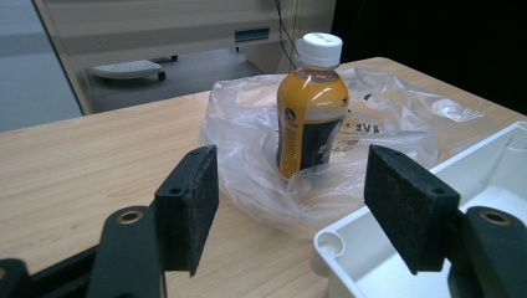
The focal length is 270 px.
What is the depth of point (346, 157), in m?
0.212
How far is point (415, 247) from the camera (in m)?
0.074
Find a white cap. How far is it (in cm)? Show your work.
Pixel: (318, 47)
Edge pixels: (298, 49), (341, 49)
Size in the image = 341 - 298 = 43 px
True size ≈ 3.0 cm
Distance = focal length · true size / size in the image = 270 · 3.0 / 43 = 18.8 cm
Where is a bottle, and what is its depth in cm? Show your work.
Pixel: (312, 96)
Edge pixels: (277, 106), (347, 107)
Size in the image = √((347 - 277)² + (107 - 106)²) = 70 px
True size ≈ 5.5 cm
Distance = focal length · true size / size in the image = 270 · 5.5 / 70 = 21.2 cm
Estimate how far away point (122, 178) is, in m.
0.307
